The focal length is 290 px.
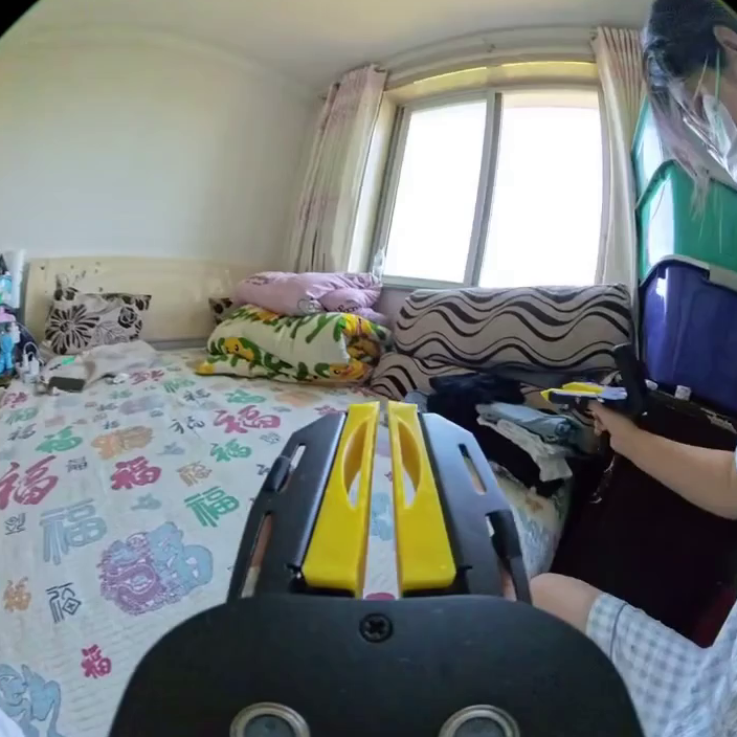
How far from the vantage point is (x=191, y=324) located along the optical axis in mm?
2131

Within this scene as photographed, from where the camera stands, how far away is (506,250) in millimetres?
1675

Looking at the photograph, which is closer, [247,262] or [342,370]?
[342,370]

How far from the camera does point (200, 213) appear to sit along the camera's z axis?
2.021 metres

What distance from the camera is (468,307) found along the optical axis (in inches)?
53.63

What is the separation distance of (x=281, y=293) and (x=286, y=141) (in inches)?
77.09

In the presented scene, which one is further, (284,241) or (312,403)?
(284,241)

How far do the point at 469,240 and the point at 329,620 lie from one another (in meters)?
2.120

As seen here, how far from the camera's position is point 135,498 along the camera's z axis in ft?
1.651

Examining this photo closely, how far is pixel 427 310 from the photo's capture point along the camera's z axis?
4.956ft

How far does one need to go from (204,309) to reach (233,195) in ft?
3.403

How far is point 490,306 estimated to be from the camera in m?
1.288

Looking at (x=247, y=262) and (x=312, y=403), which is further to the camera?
(x=247, y=262)

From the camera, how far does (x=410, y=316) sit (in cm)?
157.9

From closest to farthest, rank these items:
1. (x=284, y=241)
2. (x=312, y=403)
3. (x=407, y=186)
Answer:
(x=312, y=403)
(x=407, y=186)
(x=284, y=241)

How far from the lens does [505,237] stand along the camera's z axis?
1.665 meters

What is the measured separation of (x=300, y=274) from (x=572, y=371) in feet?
4.855

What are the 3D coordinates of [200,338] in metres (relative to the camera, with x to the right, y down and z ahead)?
(-1.368, -0.265, 2.181)

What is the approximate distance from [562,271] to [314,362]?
4.984 feet

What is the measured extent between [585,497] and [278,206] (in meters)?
3.146

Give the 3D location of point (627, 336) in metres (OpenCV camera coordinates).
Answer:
(1.001, -0.151, 0.869)

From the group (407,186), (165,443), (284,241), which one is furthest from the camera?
(284,241)

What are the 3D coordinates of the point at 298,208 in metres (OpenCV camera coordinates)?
(-0.615, -1.406, 2.355)
